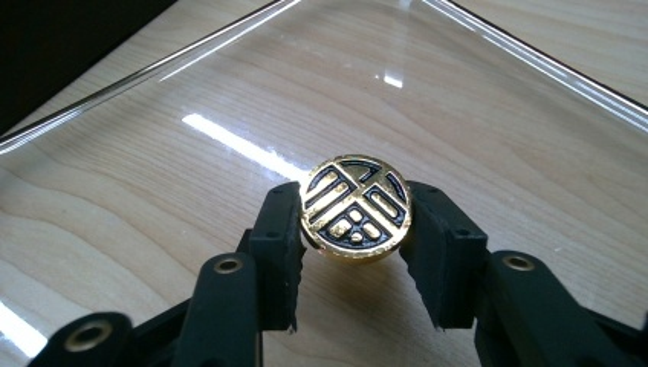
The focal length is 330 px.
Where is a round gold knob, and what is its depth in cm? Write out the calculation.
Location: (353, 190)
Endpoints: (301, 208), (410, 208)
Apparent span = 410 - 301 = 109 px
True span ~ 2.9 cm
Depth = focal length * true span / apparent span = 330 * 2.9 / 109 = 8.8 cm
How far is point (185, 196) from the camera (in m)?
0.139
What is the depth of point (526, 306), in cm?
5.4
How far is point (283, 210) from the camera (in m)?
0.083
